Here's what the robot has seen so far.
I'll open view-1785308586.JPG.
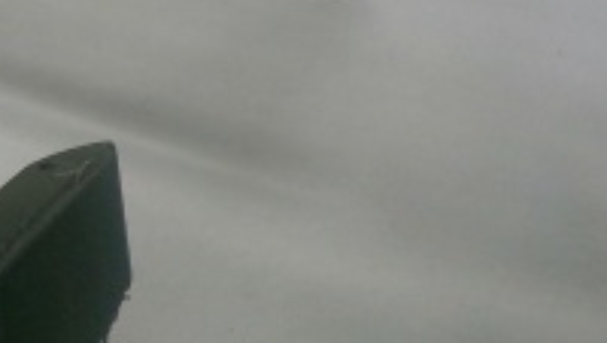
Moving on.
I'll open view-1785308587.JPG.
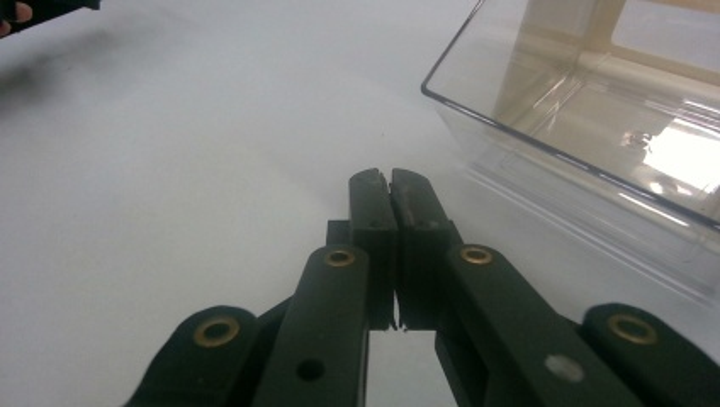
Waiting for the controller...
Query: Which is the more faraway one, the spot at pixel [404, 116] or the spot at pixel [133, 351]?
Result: The spot at pixel [404, 116].
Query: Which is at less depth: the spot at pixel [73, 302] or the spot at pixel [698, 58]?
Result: The spot at pixel [73, 302].
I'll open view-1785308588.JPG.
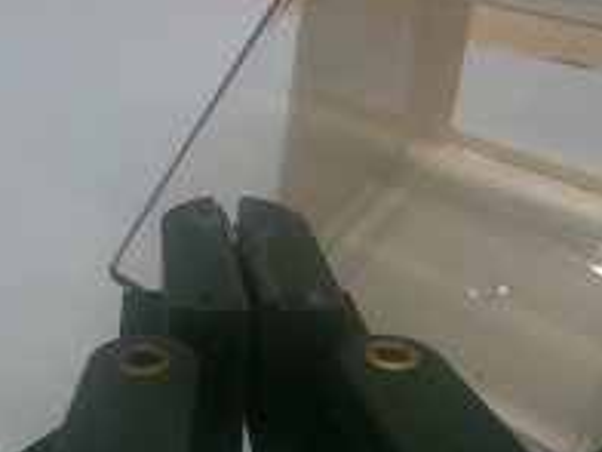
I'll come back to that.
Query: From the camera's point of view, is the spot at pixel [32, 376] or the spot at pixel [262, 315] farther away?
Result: The spot at pixel [32, 376].
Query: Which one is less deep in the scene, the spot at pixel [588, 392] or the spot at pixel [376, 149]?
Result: The spot at pixel [588, 392].
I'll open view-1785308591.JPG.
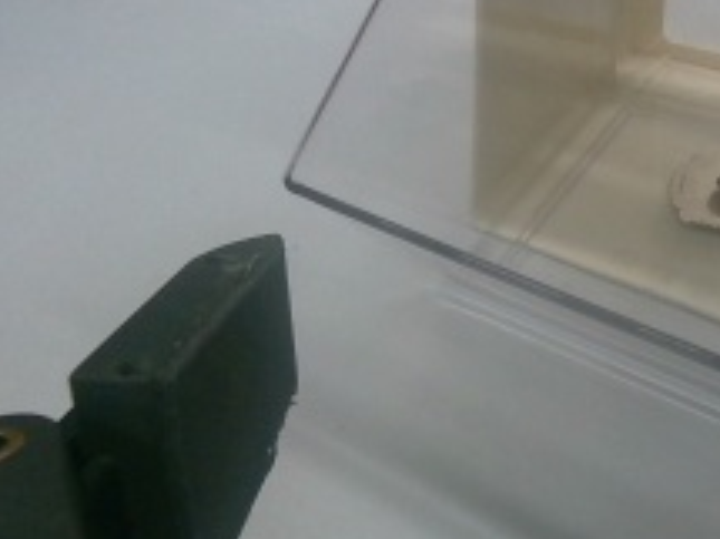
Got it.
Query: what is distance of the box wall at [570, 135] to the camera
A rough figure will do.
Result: 27 cm.
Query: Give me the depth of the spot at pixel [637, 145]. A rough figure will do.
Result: 26 cm.
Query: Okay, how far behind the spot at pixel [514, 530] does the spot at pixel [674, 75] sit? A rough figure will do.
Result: 11 cm.
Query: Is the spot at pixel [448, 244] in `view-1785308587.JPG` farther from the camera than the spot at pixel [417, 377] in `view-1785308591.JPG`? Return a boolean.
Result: False
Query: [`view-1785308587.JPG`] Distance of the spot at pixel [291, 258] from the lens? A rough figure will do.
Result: 19 cm.
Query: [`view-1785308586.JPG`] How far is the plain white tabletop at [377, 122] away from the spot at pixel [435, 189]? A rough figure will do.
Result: 2 cm.
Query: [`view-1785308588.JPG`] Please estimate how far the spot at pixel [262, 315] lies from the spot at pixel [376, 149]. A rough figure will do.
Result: 21 cm.
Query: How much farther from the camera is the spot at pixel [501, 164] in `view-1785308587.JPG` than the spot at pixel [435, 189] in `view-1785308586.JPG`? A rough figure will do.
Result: 7 cm.
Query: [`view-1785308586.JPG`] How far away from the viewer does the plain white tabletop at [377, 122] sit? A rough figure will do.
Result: 16 cm.
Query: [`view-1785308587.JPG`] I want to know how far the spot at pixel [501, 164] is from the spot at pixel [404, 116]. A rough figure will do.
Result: 7 cm.
